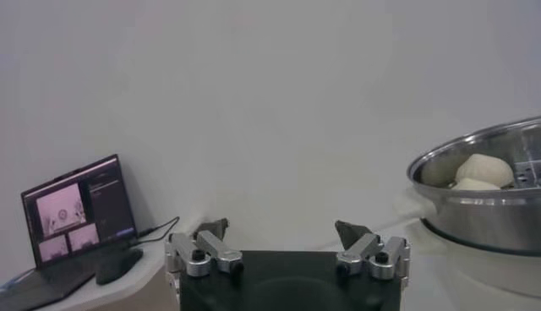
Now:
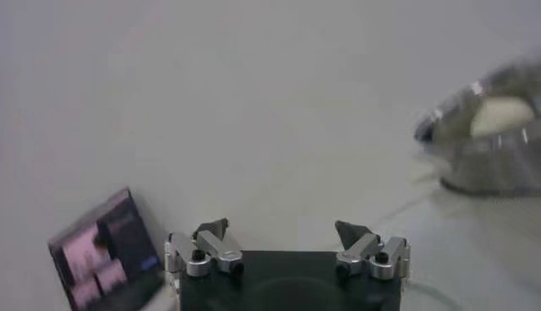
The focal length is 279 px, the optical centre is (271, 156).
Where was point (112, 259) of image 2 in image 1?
[87, 220]
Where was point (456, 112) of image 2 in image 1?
[447, 155]
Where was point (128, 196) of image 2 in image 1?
[116, 162]
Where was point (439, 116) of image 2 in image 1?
[432, 156]
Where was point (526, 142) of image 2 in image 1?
[503, 208]
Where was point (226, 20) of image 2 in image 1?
[250, 11]
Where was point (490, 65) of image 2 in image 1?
[484, 115]
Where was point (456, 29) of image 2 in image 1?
[463, 75]
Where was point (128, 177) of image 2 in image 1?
[119, 144]
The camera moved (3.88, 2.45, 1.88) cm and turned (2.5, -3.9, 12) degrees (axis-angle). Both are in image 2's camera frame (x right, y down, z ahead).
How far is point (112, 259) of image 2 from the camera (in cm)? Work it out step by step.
Match in image 1: (87, 220)
Lens distortion: small
With the camera's turn undone = (87, 220) rotated by (-2.5, 3.9, -12) degrees = (129, 264)
Disparity in x = 129 - 112 = 17 px
Pixels from centre = 129 - 271 = -142 px
Depth = (focal length * move right - pixels from centre * move ahead) / disparity = (279 * 3.88 - (-142) * 1.88) / 17 = (1082.52 - (-266.96)) / 17 = 1349.48 / 17 = 79.4 cm
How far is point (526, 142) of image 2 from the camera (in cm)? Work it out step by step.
Match in image 1: (503, 208)
Lens distortion: small
With the camera's turn undone = (503, 208) rotated by (-2.5, 3.9, -12) degrees = (546, 169)
Disparity in y = 169 - 142 = 27 px
Pixels from centre = 169 - 156 = 13 px
Depth = (focal length * move down - pixels from centre * move ahead) / disparity = (279 * 2.45 - 13 * 1.88) / 27 = (683.55 - 24.44) / 27 = 659.11 / 27 = 24.4 cm
